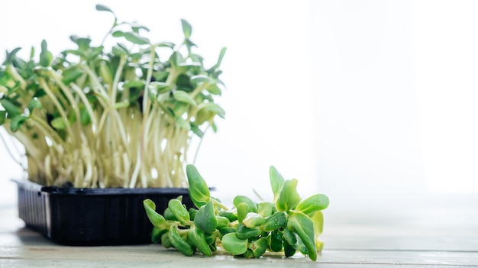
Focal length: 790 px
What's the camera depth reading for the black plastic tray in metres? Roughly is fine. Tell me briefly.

Somewhere near 0.65 m.

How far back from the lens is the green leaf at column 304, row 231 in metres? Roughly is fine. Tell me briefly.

The green leaf at column 304, row 231 sits about 0.53 m away.

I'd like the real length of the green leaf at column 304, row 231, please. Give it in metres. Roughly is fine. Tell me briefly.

About 0.03 m.

